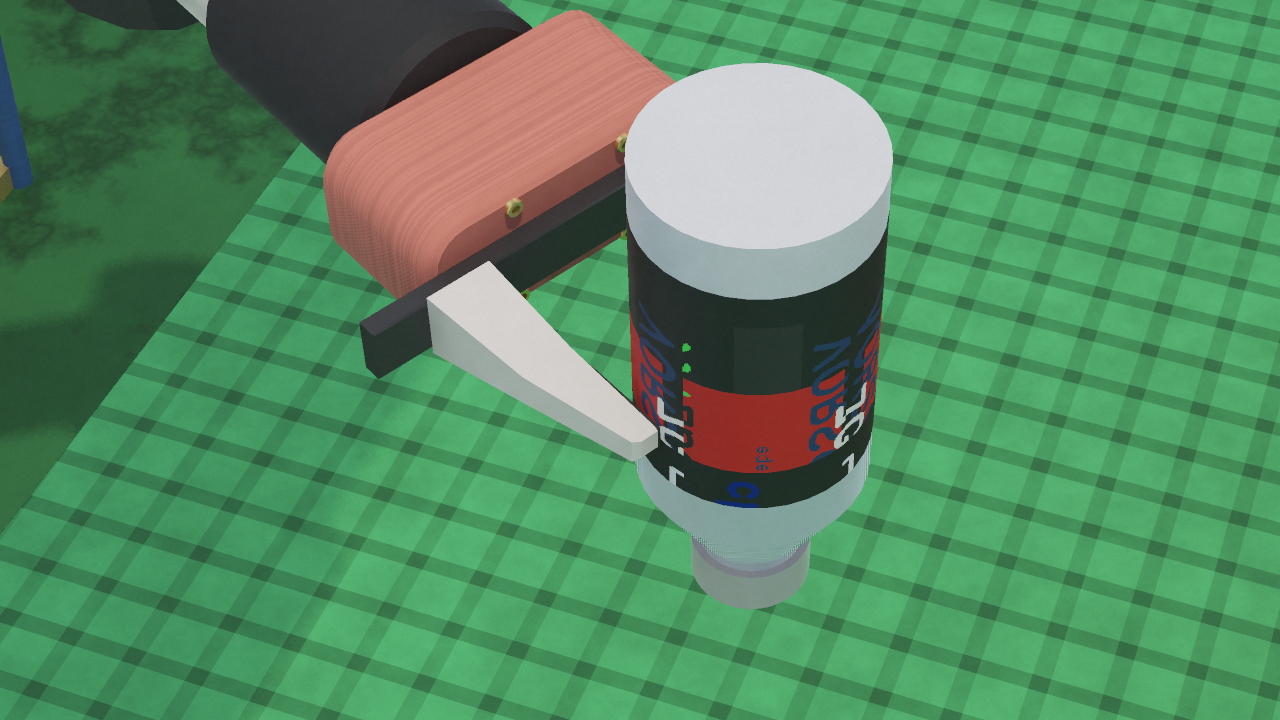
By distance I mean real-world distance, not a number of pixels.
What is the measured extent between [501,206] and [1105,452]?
1.59 meters

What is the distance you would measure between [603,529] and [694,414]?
1.52 meters

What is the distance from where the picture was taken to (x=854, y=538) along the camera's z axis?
205.6cm

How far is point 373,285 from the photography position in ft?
7.45

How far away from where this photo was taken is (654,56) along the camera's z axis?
250.4 centimetres

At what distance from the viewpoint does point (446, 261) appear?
590 mm

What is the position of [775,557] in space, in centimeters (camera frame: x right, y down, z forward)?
(3.3, 4.8, 60.3)

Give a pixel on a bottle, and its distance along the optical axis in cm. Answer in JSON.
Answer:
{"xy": [756, 313], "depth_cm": 52.0}

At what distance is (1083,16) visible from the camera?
2550 mm

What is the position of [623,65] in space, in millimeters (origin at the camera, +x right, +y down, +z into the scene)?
(-4, -73, 619)

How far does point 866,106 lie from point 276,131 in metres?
0.63

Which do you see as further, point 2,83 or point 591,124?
point 2,83

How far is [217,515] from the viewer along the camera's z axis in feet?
6.81

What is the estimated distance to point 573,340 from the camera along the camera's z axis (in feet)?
7.28

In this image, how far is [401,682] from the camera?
195.3 centimetres

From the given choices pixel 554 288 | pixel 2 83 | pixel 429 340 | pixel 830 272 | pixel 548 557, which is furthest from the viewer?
pixel 554 288

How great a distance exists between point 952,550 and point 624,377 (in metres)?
0.34

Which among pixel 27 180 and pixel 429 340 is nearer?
pixel 429 340
